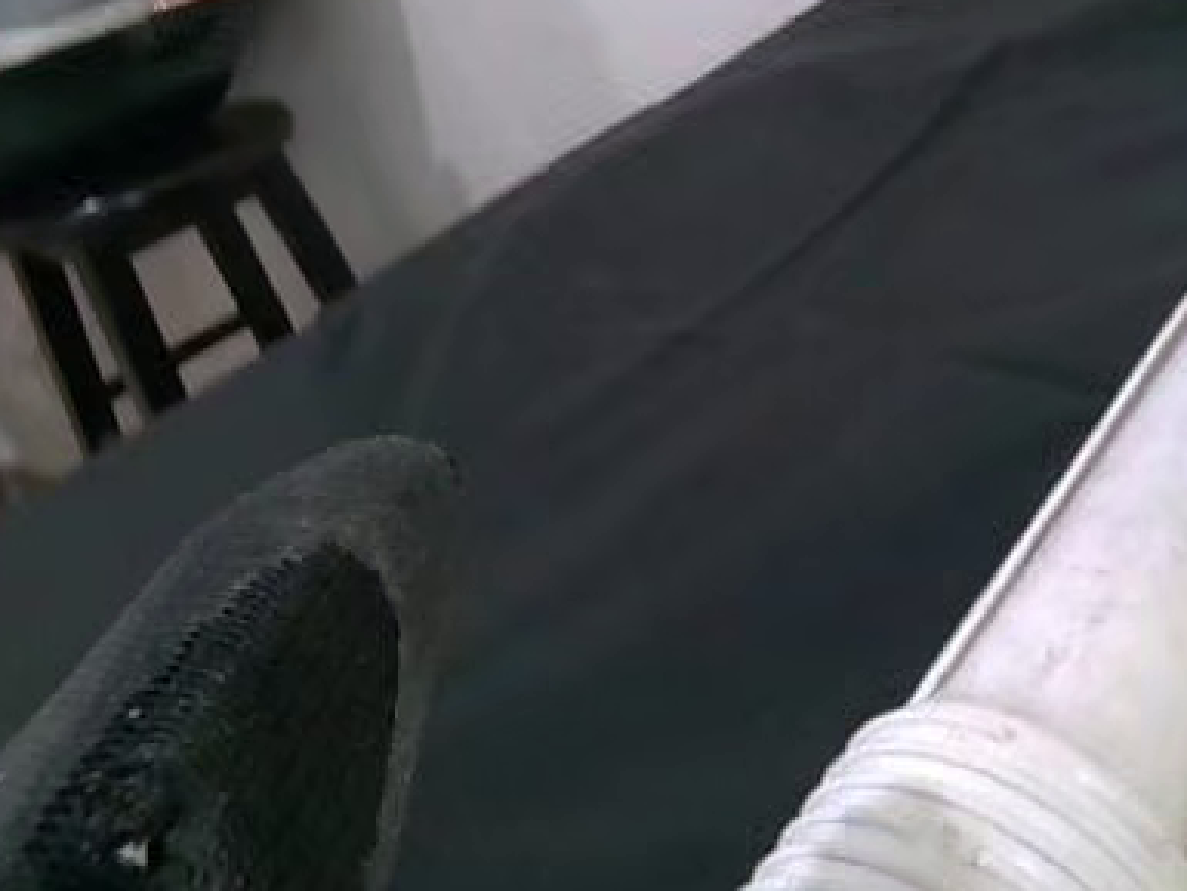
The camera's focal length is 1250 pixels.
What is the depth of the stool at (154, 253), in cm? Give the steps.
Real size ≈ 23.8 cm
Endpoints: (35, 322), (294, 172)
Apparent size = sqrt((294 - 35)^2 + (322 - 172)^2) = 299 px
Distance = focal length * real size / apparent size = 1250 * 23.8 / 299 = 99.5 cm
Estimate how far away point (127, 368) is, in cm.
97.5
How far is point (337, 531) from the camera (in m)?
0.079
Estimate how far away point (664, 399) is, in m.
0.397
